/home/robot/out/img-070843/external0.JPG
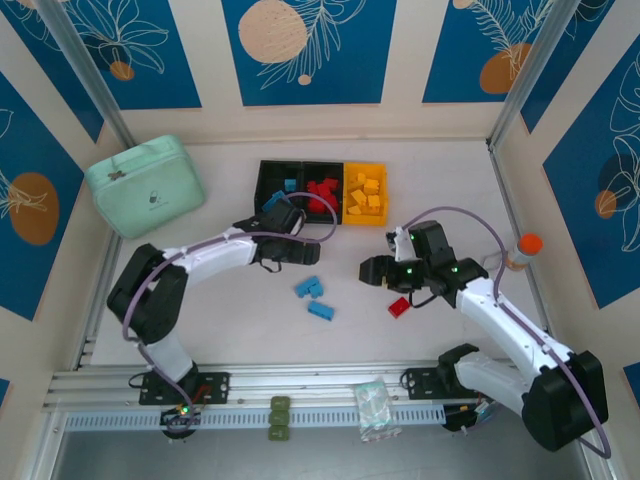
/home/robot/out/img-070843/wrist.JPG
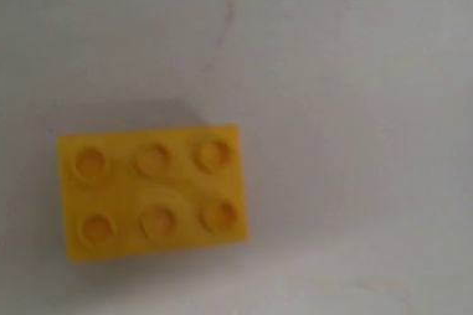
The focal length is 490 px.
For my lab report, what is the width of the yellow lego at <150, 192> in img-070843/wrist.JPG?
~1.2 inches.

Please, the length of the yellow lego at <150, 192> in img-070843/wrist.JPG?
~1.9 inches.

